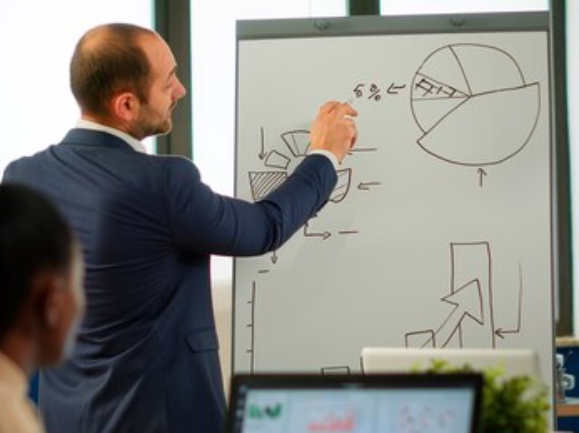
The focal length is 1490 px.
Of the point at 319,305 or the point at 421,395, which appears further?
the point at 319,305

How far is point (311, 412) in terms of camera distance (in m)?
1.81

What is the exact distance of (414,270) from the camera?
365 cm

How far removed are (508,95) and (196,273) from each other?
966 millimetres

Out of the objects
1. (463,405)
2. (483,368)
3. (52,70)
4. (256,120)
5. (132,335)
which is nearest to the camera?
(463,405)

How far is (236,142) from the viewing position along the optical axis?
3.72 metres

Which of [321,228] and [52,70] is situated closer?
[321,228]

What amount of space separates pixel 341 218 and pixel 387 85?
0.36 meters

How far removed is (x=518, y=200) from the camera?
3626 millimetres

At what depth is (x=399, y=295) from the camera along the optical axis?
12.0 feet

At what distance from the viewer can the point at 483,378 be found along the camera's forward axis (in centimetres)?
176

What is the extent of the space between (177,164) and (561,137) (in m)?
3.12

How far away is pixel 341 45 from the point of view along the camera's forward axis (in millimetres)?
3767

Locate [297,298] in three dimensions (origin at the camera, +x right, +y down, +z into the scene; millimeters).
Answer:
(20, 201, 3635)

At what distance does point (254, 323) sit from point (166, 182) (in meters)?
0.62

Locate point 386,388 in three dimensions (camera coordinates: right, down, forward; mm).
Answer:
(116, 207, 1794)

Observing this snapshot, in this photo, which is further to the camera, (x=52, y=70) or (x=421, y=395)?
(x=52, y=70)

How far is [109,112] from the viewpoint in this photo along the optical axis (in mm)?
3229

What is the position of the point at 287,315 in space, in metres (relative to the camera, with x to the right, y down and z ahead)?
(0.00, 0.24, 3.63)

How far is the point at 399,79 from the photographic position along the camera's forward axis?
3747 mm

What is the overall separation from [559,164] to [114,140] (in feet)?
10.3

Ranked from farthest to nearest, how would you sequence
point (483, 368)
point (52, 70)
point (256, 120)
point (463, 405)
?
1. point (52, 70)
2. point (256, 120)
3. point (483, 368)
4. point (463, 405)

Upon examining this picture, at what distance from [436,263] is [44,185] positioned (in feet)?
3.24
